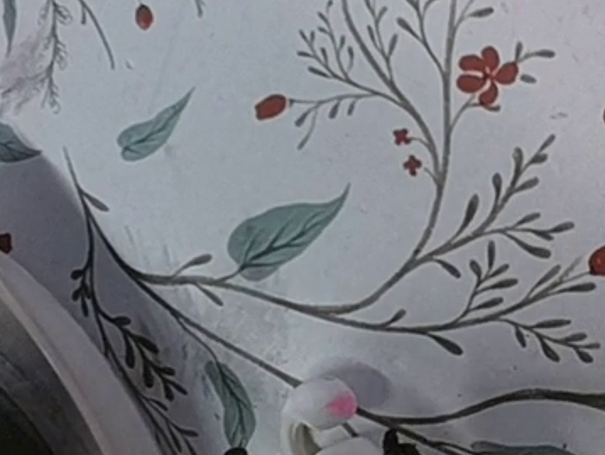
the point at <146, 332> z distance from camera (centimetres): 14
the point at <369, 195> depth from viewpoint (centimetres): 12
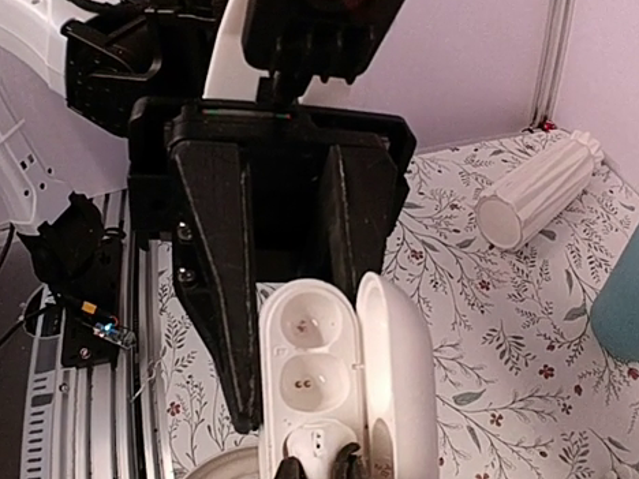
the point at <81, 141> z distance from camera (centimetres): 62
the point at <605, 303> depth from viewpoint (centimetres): 42
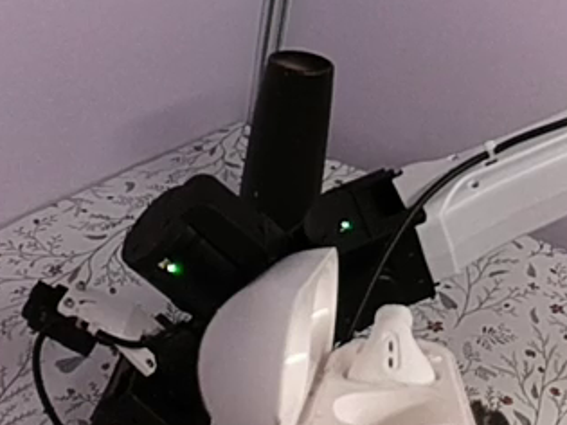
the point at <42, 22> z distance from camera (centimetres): 60
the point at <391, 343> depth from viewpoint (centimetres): 9
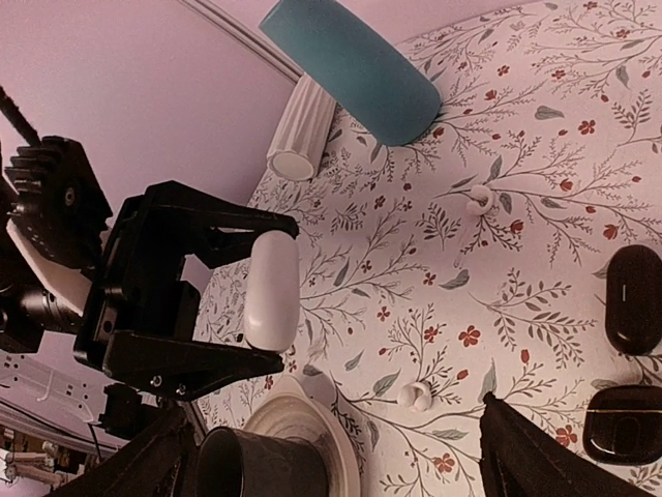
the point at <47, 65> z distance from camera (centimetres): 48
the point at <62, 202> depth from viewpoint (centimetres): 11
